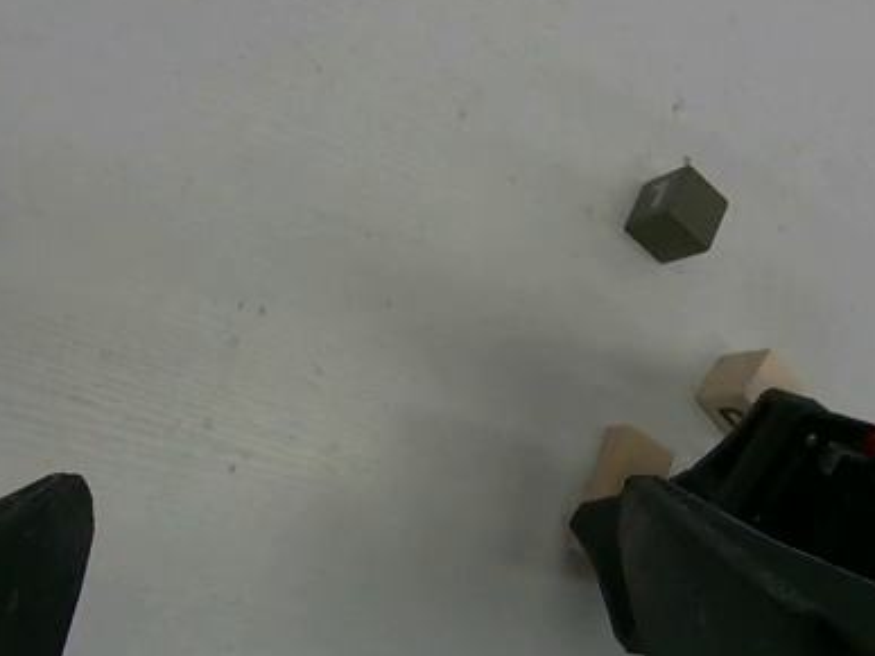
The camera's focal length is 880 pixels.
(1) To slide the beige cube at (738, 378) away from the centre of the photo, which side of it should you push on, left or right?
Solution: left
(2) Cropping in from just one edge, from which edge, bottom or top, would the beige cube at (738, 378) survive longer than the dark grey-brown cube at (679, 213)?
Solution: top
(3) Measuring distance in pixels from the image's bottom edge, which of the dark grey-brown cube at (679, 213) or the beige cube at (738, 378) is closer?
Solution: the beige cube
